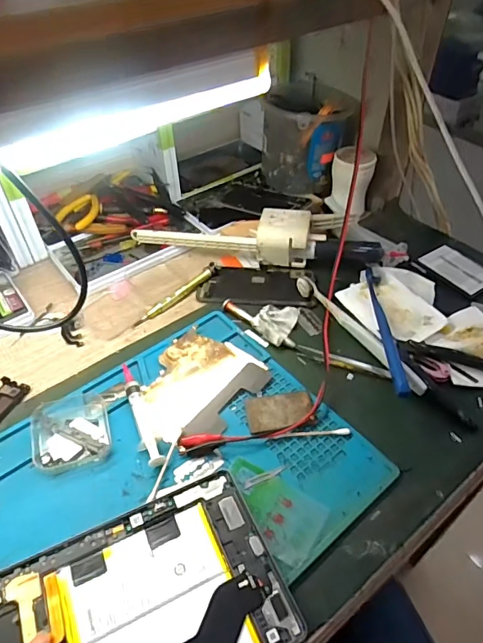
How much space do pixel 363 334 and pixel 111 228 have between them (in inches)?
13.77

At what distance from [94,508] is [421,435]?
0.926ft

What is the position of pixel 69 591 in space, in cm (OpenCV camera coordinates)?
(-11.8, 18.5, 31.6)

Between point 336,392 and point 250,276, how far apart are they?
0.187 metres

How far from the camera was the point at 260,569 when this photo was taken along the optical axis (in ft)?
1.058

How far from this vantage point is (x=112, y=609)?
308mm

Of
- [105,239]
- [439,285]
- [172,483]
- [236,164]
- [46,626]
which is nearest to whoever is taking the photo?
[46,626]

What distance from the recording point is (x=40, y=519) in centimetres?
35.9

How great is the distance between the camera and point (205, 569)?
0.323m

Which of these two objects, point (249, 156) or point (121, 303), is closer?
point (121, 303)

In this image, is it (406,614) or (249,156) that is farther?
(249,156)

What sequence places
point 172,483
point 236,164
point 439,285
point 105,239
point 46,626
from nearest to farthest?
point 46,626 → point 172,483 → point 439,285 → point 105,239 → point 236,164

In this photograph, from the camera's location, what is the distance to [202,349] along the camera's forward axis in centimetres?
46.6

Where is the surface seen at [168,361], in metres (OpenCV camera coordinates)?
(-0.073, 0.040, 0.458)

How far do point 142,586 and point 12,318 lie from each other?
31.6cm

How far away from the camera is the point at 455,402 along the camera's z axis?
16.69 inches

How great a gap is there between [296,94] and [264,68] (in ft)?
0.992

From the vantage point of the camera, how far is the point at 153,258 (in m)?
0.574

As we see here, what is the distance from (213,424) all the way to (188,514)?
8.3cm

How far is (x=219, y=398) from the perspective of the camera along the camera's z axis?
1.403ft

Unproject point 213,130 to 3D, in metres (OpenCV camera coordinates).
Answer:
(-0.050, -0.336, 0.809)

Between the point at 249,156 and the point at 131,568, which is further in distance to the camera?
the point at 249,156

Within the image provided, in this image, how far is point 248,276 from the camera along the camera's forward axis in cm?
55.8
